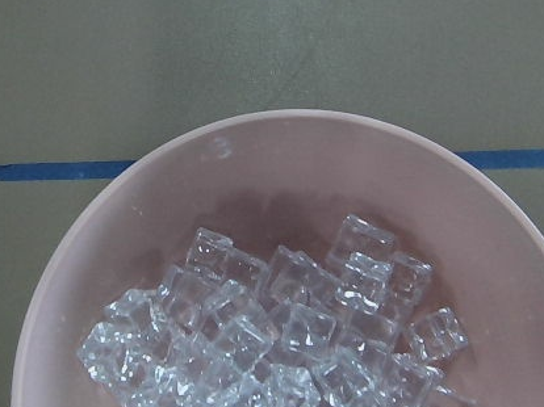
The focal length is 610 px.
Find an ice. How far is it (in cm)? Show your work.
Position in the image: (436, 335)
Edge pixels: (412, 350), (459, 324)
Span in pixels = √((459 − 412)² + (350 − 324)²) = 54 px
Physical span ≈ 2.5 cm
Depth = focal length × physical span / span in pixels = 610 × 2.5 / 54 = 28.2 cm
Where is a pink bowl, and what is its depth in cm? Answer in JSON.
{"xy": [270, 179], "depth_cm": 27.0}
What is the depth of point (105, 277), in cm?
26.0
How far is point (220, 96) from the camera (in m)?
0.343
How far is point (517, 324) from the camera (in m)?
0.240
